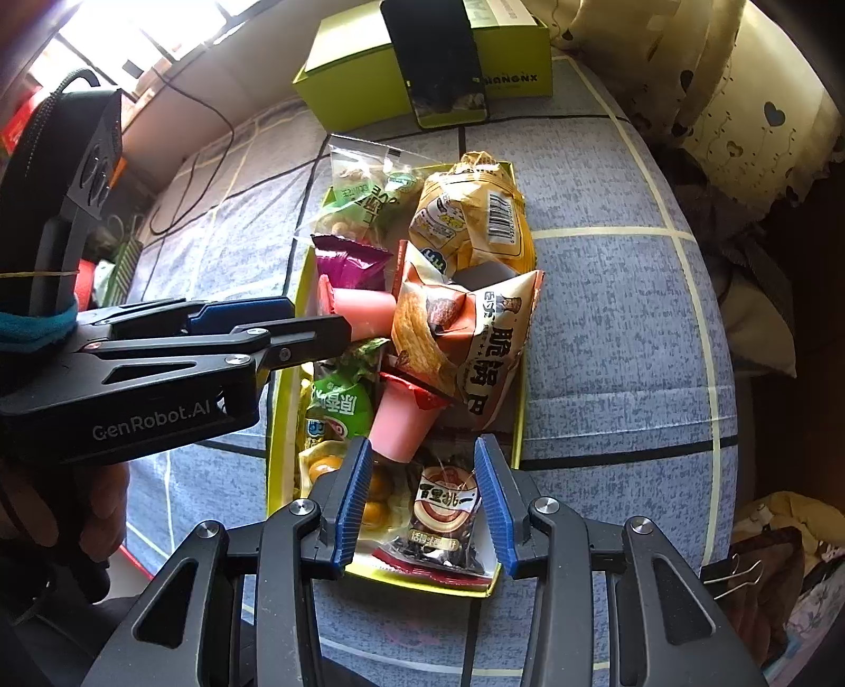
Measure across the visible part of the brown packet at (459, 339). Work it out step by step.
Physical size ≈ 6.6 cm
Opposite edges: (392, 324), (521, 353)
Size in the image = √((521 − 392)² + (353 − 324)²) = 132 px
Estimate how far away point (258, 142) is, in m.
0.381
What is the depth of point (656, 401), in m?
0.162
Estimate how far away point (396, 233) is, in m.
0.232
